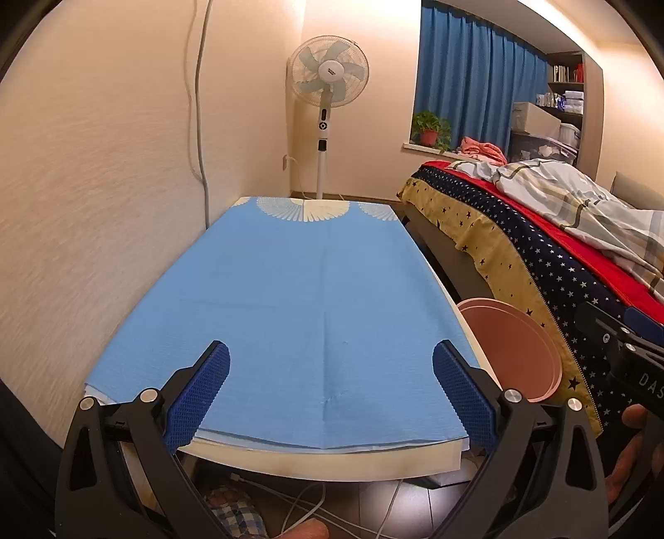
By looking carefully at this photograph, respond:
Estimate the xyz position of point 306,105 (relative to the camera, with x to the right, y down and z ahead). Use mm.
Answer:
(-173, -1071, 1406)

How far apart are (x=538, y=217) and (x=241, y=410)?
0.70m

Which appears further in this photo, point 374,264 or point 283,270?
point 374,264

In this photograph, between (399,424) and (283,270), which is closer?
(399,424)

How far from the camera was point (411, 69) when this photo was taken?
1.25 meters

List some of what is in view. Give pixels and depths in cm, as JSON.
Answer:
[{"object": "standing fan", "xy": [328, 95], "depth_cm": 115.9}, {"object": "blue-covered table", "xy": [307, 298], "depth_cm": 36.1}]

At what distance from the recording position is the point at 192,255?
42.2 cm

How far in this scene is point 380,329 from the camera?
31.8 cm

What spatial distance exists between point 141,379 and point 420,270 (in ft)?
1.47

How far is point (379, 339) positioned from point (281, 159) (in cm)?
125.7

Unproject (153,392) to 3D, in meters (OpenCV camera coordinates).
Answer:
(-0.059, 0.040, 0.062)

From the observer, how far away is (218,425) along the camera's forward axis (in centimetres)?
18.7

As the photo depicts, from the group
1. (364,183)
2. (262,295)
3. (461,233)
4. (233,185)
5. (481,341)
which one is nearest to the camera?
(262,295)

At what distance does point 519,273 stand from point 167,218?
2.333 ft

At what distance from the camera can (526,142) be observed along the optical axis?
1.72 metres

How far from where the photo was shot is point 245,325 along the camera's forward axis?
0.30 metres

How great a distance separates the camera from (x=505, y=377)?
43.8 centimetres

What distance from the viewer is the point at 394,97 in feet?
4.48
